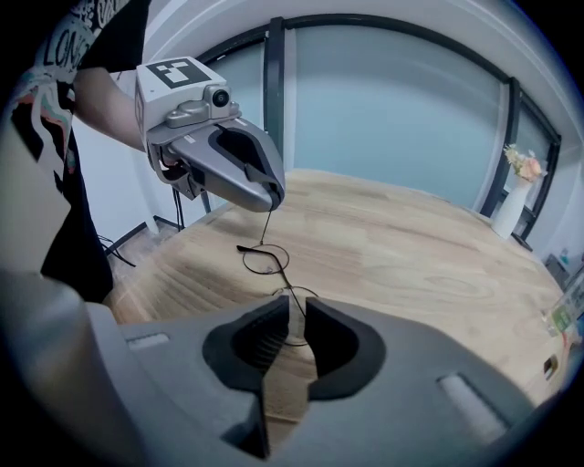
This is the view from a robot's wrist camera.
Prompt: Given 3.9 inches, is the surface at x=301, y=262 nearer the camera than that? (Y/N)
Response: N.

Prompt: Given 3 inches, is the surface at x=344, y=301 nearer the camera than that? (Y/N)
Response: N.

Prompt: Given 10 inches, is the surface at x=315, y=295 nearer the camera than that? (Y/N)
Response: Y.

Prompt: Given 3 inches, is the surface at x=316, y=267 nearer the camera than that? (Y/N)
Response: N.

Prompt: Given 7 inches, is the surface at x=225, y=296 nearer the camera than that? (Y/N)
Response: Y.

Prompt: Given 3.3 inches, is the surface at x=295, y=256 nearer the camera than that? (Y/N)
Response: N.

